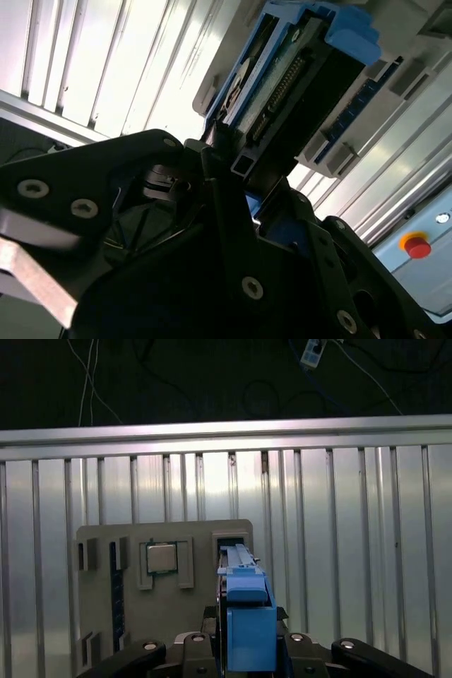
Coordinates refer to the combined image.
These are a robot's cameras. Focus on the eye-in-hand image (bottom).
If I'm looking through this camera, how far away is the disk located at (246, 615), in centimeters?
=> Estimated at 11.8 cm.
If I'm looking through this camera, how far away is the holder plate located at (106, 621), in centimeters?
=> Estimated at 32.6 cm.
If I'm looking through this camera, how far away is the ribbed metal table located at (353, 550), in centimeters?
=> Estimated at 34.3 cm.
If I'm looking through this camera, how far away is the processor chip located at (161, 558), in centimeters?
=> Estimated at 32.0 cm.
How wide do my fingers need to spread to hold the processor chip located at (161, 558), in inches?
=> I'd estimate 1.3 in.
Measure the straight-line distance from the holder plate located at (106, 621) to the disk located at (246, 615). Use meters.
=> Around 0.268 m, point to point.
